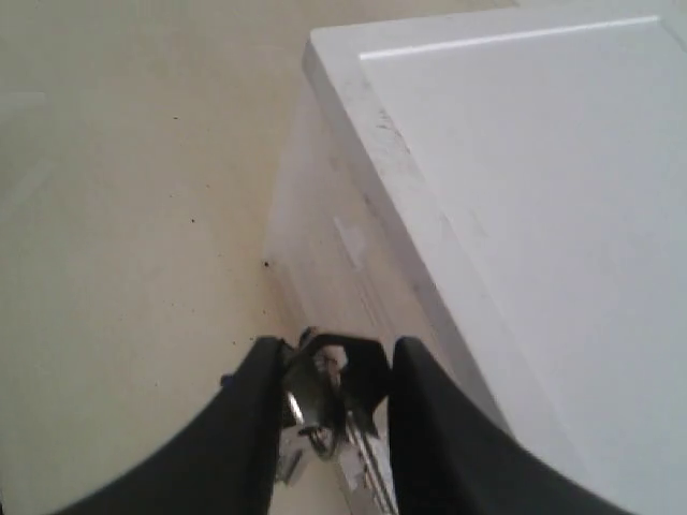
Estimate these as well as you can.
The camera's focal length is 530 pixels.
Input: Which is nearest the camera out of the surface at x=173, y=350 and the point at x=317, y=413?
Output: the point at x=317, y=413
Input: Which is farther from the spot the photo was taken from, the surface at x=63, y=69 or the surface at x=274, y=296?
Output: the surface at x=63, y=69
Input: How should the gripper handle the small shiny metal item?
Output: Grip it firmly so it doesn't slip.
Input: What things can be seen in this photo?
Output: A white box-like object, a pale surface with dark specks, some small shiny metal items, and the dark fingers of a gripper.
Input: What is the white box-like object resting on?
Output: A pale, speckled surface.
